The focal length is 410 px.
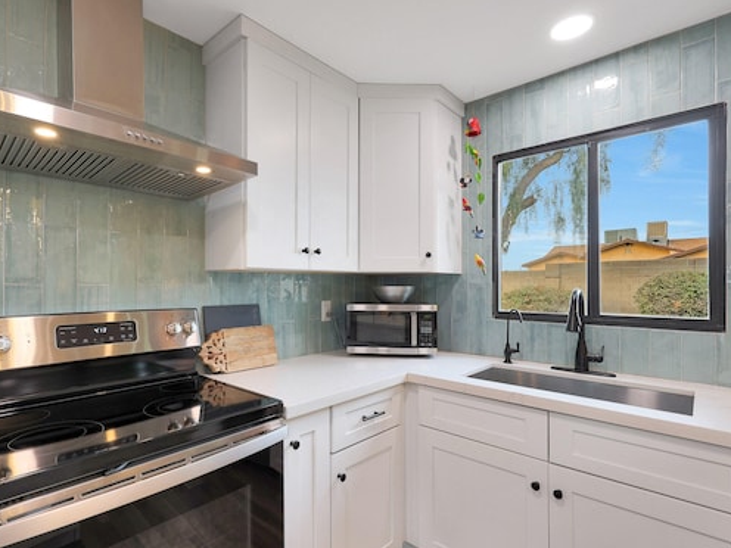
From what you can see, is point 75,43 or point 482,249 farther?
point 482,249

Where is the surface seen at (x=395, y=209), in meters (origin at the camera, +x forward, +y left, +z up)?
(2.22, -0.15, 0.34)

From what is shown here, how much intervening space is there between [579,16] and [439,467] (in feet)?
6.31

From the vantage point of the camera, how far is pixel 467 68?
6.87ft

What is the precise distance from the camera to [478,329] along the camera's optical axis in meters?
2.39

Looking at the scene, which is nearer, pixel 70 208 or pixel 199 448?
pixel 199 448

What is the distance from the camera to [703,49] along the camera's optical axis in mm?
1802

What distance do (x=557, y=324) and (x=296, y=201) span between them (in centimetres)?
143

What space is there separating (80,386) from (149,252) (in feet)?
1.84

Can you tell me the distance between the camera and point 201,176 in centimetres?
142

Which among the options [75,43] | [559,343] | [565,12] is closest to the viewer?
[75,43]

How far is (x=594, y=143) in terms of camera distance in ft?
6.91

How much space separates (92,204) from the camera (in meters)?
1.43

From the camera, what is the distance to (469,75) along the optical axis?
2.17m

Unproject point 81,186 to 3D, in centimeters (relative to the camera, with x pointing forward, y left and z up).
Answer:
(141, 103, 32)

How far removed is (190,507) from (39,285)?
0.91 m

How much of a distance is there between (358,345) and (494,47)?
157 cm

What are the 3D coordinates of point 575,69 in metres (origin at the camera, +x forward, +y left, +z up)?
(2.11, -1.01, 0.99)

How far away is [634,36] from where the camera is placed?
6.12 ft

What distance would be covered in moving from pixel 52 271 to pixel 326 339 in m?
1.41

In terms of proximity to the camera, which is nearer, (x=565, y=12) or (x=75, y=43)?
(x=75, y=43)

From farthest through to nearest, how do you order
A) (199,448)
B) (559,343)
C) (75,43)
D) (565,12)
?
(559,343) → (565,12) → (75,43) → (199,448)

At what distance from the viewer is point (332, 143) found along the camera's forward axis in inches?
80.0
